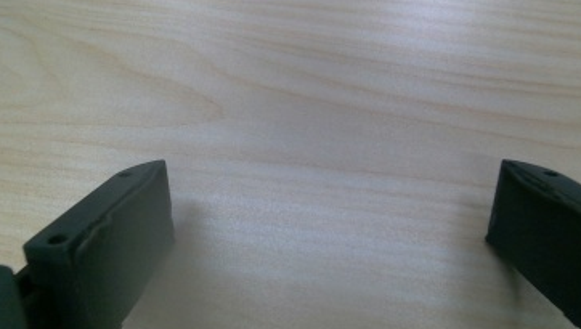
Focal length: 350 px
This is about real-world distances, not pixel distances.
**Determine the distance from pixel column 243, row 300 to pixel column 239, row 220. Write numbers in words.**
Two centimetres

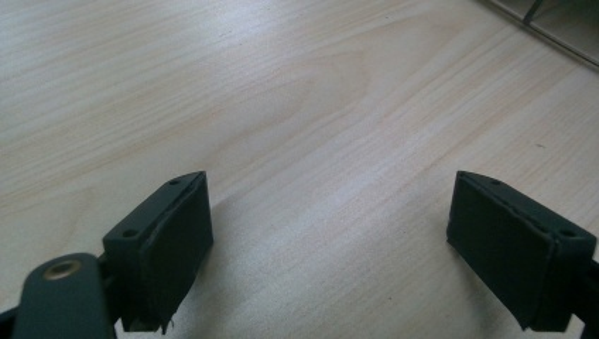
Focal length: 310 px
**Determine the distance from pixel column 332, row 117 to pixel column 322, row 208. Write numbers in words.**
Four centimetres

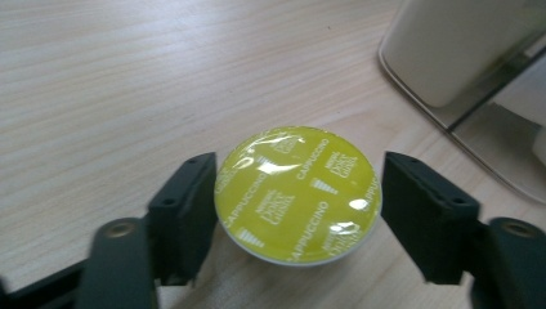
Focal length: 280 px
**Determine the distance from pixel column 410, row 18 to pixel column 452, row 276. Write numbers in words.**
Fourteen centimetres

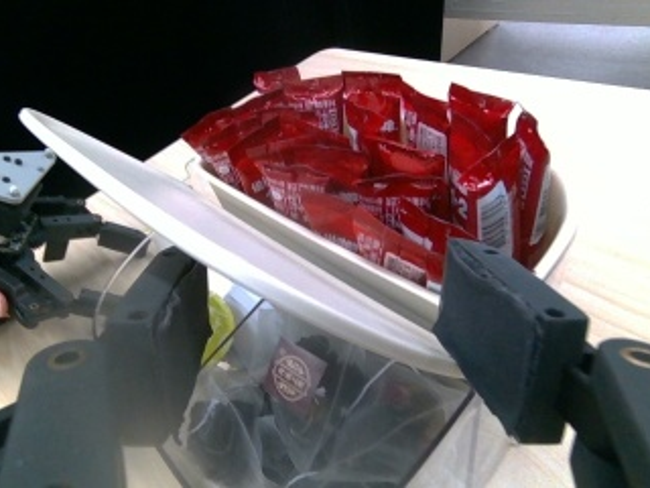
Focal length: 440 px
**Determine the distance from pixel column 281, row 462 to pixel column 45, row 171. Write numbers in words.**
Twenty-six centimetres

